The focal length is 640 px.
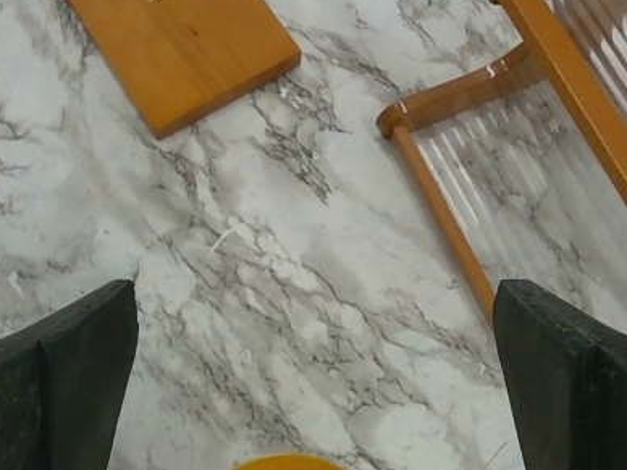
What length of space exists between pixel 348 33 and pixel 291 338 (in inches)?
9.34

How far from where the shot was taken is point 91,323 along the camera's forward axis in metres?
0.123

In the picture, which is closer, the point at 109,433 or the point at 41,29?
the point at 109,433

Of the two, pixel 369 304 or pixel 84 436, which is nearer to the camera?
pixel 84 436

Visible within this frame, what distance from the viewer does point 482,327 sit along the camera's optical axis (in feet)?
1.384

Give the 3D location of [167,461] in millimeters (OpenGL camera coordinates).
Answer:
(-88, -136, -391)

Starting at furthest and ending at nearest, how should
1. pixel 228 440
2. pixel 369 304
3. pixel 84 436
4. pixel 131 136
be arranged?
pixel 131 136, pixel 369 304, pixel 228 440, pixel 84 436

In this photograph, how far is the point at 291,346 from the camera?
16.29 inches

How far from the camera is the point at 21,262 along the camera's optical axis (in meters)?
0.423

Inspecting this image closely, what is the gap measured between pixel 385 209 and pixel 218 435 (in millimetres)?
184

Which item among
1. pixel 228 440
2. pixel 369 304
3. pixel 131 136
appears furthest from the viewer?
pixel 131 136

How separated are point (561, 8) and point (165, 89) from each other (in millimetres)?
263

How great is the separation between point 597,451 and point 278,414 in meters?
0.325

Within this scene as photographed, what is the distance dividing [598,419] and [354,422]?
0.323 meters

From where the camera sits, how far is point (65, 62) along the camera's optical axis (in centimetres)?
46.8

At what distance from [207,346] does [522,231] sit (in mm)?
229

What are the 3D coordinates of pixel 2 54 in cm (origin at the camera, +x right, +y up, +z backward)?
(-22.6, 13.2, -46.8)

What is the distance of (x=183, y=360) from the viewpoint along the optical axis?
0.408 metres

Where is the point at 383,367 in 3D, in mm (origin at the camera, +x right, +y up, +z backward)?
(46, -85, -412)

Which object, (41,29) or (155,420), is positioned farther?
(41,29)

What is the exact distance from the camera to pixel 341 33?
48.6 centimetres

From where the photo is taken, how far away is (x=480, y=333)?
42.0 centimetres

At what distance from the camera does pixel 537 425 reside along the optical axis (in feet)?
0.390
